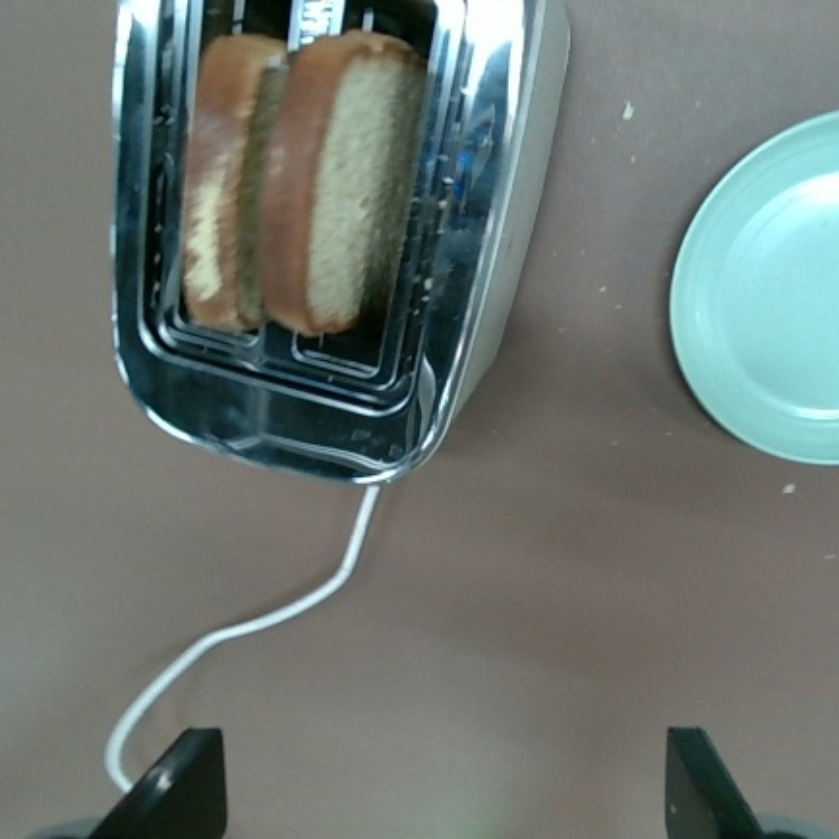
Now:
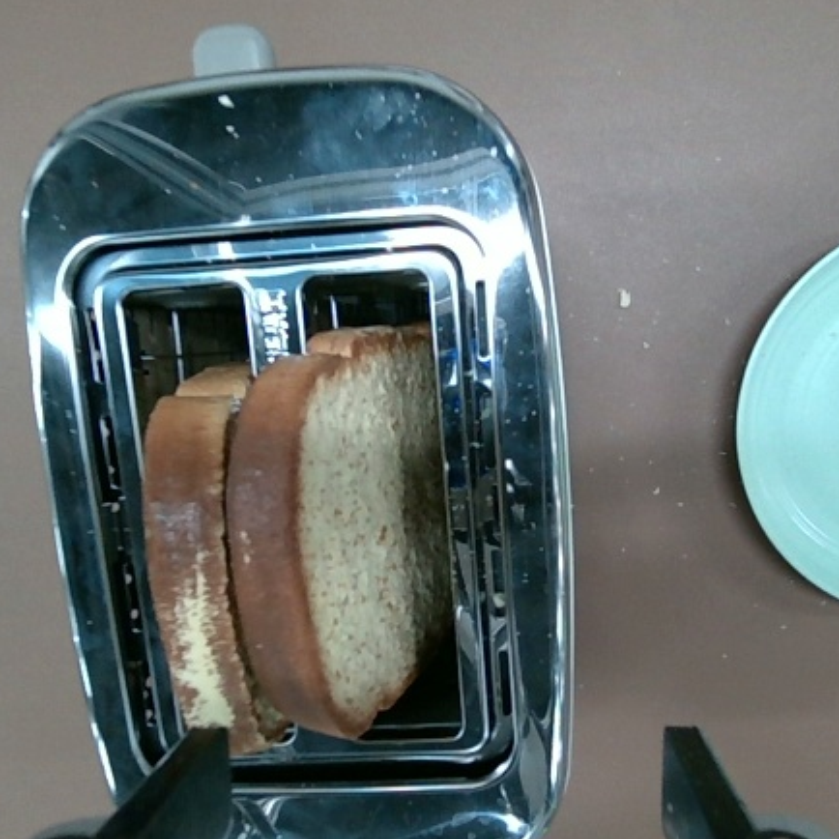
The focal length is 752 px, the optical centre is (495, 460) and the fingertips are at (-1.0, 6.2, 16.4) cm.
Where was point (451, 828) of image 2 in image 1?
[350, 440]
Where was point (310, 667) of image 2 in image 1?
[299, 264]
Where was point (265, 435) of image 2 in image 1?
[311, 84]
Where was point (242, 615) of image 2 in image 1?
[259, 212]
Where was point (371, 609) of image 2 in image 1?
[343, 252]
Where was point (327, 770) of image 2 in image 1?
[275, 372]
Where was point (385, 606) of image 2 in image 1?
[352, 256]
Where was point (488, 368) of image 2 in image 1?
[466, 99]
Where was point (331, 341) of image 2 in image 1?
[367, 36]
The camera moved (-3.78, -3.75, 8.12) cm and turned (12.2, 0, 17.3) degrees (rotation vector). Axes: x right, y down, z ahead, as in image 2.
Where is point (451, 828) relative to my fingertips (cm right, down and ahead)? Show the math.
In image 1: (350, 440)
Lens distortion: small
Corrected for the turn = (350, 440) rotated by (-12.2, 0, -17.3) degrees = (372, 645)
Disparity in y = 645 - 828 = -183 px
Pixels from centre = 645 - 460 = 185 px
Depth = (focal length × move down - pixels from centre × move ahead) / disparity = (752 × (-3.75) - 185 × 8.12) / (-183) = (-2820 - 1502.2) / (-183) = -4322.2 / (-183) = 23.6 cm
Right of the camera = (x - centre x) × depth / focal length = (451 - 495) × 23.6 / 752 = -1.4 cm
Down from the camera = (y - centre y) × depth / focal length = (828 - 460) × 23.6 / 752 = 11.5 cm
From the fingertips = (right, down, depth) - fingertips = (-1.4, 11.5, 23.6) - (-1.0, 6.2, 16.4) = (-0.4, 5.3, 7.2) cm
Between the fingers? no
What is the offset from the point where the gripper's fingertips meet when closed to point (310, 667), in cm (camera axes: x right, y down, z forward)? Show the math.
In image 1: (299, 264)
Lens distortion: small
Corrected for the turn = (299, 264) rotated by (-12.2, 0, -17.3) degrees = (279, 491)
Disparity in y = 491 - 667 = -176 px
Pixels from centre = 491 - 460 = 31 px
Depth = (focal length × move down - pixels from centre × move ahead) / disparity = (752 × (-3.75) - 31 × 8.12) / (-176) = (-2820 - 251.72) / (-176) = -3071.72 / (-176) = 17.5 cm
Right of the camera = (x - centre x) × depth / focal length = (310 - 495) × 17.5 / 752 = -4.3 cm
Down from the camera = (y - centre y) × depth / focal length = (667 - 460) × 17.5 / 752 = 4.8 cm
From the fingertips = (right, down, depth) - fingertips = (-4.3, 4.8, 17.5) - (-1.0, 6.2, 16.4) = (-3.3, -1.4, 1.1) cm
Between the fingers? maybe
